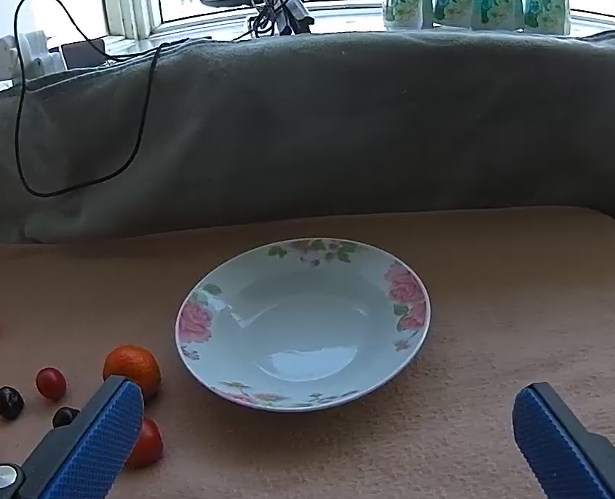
Answer this for the image: point <292, 444> closer to the camera than point <301, 224>?
Answer: Yes
Answer this for the image: point <366, 351> closer to the camera than point <236, 6>?
Answer: Yes
Answer this for the image: point <516, 58> closer to the camera than point <455, 217>?
Answer: Yes
What is the true 3D distance from point <419, 286> to point <366, 351>?
Answer: 6.2 centimetres
From where this photo was taken, how far away is point <419, 286>?
Answer: 31.7 centimetres
Point <236, 6> from point <516, 58>, distance?
Answer: 41.4 centimetres
